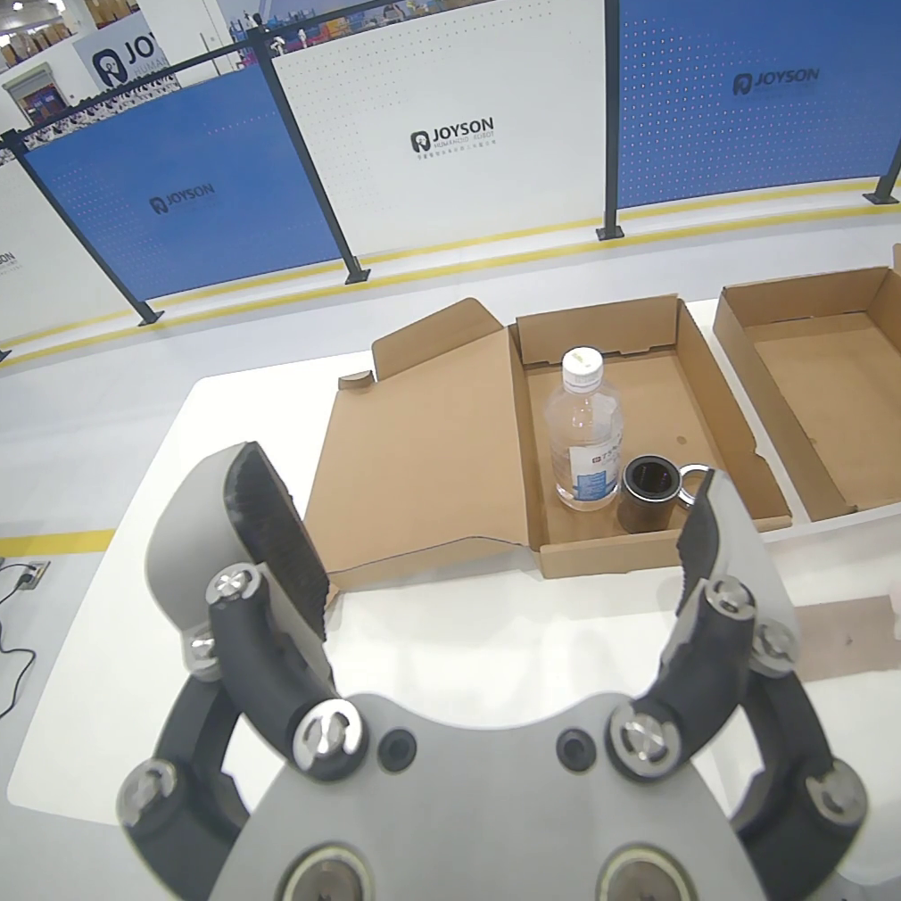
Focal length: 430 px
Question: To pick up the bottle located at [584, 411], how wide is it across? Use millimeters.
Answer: 60 mm

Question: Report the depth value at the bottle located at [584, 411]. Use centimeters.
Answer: 33.9 cm

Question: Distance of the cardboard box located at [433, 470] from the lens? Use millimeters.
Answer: 460 mm

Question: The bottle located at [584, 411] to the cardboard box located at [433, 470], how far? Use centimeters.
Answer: 18.8 cm

